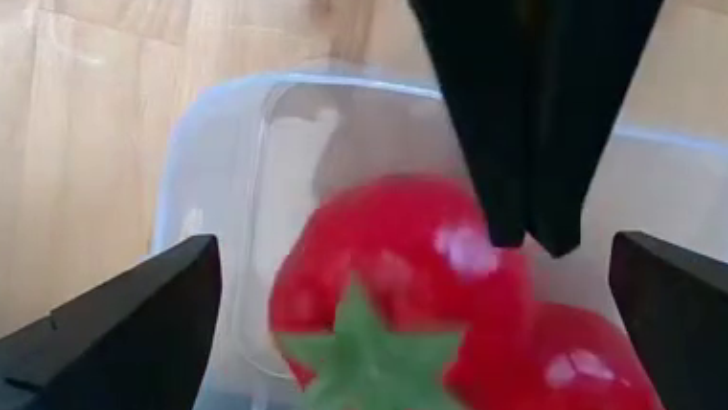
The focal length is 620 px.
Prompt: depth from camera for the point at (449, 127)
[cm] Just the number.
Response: 20.7

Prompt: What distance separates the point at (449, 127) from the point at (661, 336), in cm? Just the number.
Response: 12.4

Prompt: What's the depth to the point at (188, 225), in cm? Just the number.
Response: 22.1

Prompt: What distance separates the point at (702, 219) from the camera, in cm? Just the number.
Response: 22.1

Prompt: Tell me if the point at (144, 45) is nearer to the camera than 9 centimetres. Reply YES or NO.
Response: NO

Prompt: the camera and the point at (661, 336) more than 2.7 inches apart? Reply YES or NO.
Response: YES

